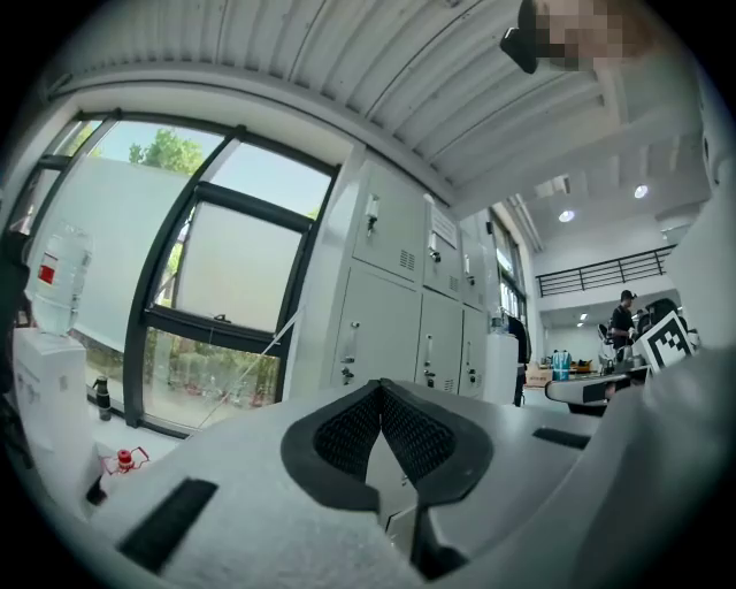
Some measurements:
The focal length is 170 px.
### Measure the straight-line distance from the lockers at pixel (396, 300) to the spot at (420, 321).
12.5cm

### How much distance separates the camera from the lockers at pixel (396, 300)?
54.3cm

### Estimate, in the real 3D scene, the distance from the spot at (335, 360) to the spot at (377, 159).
159.2cm

